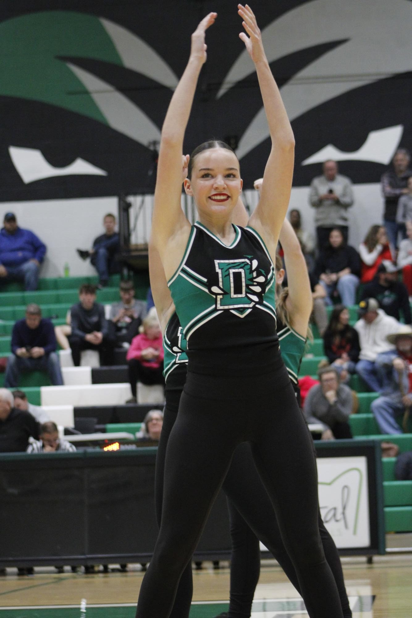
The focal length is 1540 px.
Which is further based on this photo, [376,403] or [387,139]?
[387,139]

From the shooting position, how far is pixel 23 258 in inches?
922

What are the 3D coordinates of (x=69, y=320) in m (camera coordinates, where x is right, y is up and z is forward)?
(-1.76, -0.15, 19.86)

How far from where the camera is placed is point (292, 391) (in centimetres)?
473

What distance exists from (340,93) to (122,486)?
13.9 metres

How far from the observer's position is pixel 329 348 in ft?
58.5

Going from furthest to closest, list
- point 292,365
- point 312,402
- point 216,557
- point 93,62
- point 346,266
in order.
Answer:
point 93,62 > point 346,266 > point 312,402 > point 216,557 > point 292,365

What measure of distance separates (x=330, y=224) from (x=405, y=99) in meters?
3.40

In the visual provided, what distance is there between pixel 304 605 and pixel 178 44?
59.3ft

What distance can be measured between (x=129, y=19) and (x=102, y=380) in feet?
27.9

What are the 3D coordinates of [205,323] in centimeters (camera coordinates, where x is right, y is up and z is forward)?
(0, -4, 458)

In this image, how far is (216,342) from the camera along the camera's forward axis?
4.56 metres

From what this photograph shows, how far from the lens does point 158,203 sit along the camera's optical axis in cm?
475

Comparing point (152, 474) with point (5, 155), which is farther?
point (5, 155)

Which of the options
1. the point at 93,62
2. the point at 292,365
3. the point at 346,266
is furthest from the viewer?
the point at 93,62

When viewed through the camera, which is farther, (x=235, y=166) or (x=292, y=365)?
(x=292, y=365)

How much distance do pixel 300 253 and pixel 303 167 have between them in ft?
61.9

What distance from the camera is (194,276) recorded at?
4.65m

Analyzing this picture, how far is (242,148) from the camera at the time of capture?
2503 cm

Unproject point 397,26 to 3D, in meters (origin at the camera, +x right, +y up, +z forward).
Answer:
(3.07, 4.52, 24.68)

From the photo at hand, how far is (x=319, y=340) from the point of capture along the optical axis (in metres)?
19.4

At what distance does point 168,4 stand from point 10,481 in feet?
47.7

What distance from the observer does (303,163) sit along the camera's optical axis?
24661mm
